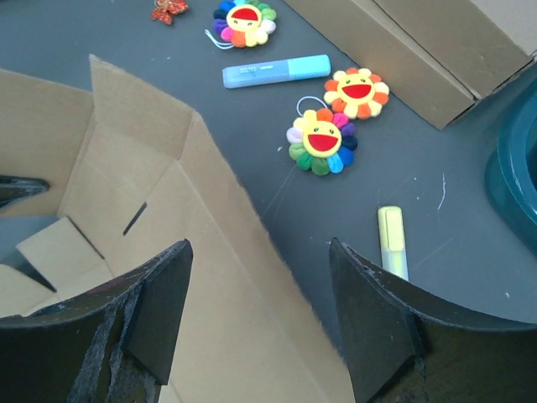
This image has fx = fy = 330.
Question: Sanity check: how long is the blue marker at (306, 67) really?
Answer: Approximately 117 mm

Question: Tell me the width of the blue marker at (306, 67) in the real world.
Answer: Approximately 22 mm

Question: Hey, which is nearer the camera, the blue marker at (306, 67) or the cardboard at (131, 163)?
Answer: The cardboard

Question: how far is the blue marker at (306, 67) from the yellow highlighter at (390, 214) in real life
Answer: Approximately 180 mm

